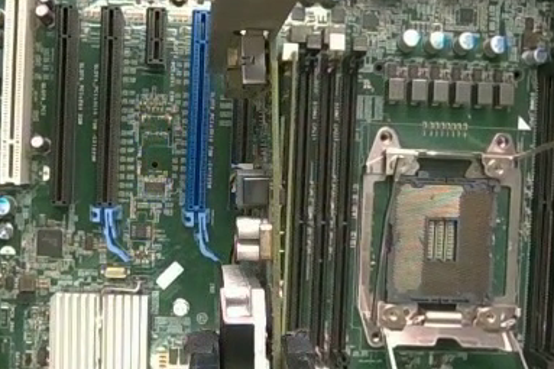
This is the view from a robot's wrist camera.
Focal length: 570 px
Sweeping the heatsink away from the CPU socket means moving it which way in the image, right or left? left
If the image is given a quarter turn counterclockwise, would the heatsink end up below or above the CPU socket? below
